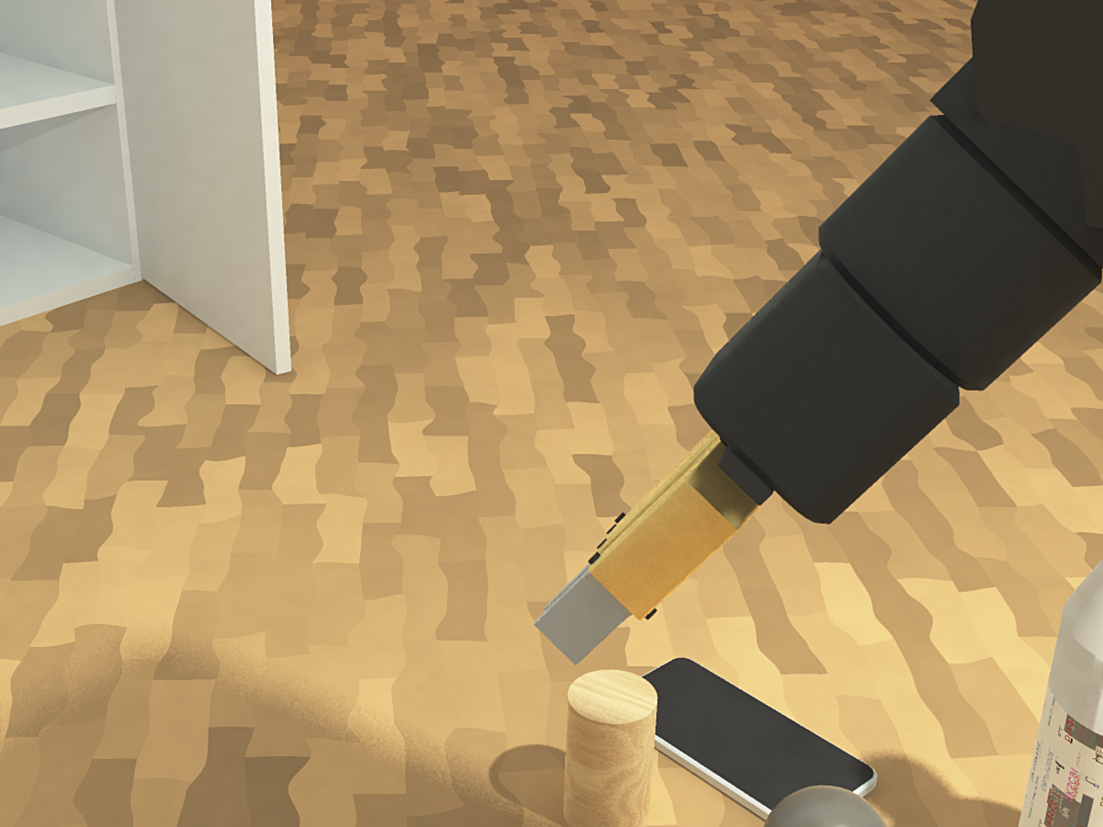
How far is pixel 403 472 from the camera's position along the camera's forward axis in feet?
3.830

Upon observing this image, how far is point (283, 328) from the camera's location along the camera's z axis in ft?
4.268

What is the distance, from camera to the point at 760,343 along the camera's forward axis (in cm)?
44.7

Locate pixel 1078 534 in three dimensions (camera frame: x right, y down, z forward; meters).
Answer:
(0.382, 0.088, 1.109)

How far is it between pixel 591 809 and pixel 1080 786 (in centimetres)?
25.0

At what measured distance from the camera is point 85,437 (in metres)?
1.206

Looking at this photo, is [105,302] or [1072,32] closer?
[1072,32]

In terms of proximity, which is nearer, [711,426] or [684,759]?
[711,426]

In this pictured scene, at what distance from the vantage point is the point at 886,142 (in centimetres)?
201.8

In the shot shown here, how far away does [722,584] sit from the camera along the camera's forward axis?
1036mm

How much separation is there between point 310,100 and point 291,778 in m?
1.455

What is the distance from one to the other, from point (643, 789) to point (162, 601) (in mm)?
370

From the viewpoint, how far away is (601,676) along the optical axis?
0.808 metres

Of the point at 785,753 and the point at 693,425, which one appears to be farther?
the point at 693,425

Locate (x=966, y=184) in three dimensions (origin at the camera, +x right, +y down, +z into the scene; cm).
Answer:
(11.7, -6.5, 43.3)

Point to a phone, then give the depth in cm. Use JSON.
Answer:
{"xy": [744, 741], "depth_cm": 87.2}

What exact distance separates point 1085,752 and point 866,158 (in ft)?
4.529

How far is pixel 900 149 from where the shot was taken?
0.459 metres
